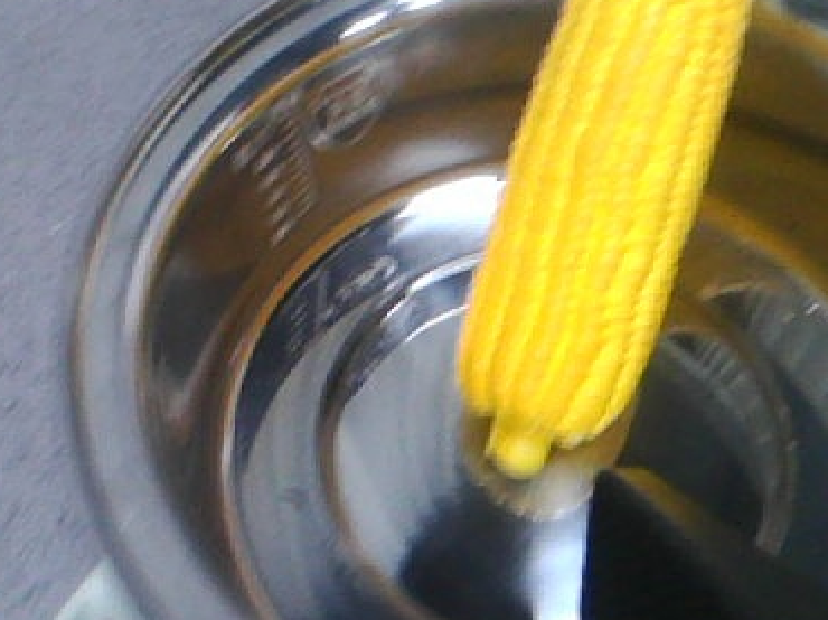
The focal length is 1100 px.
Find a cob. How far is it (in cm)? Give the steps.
Position in the image: (621, 121)
Edge pixels: (529, 100), (710, 151)
Apparent size = sqrt((710 - 529)^2 + (151 - 100)^2) = 188 px
Physical size: about 4.5 cm
Distance = focal length * physical size / apparent size = 1100 * 4.5 / 188 = 26.3 cm
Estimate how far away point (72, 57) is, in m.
0.503
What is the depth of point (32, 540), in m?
0.377
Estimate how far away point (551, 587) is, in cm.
31.0
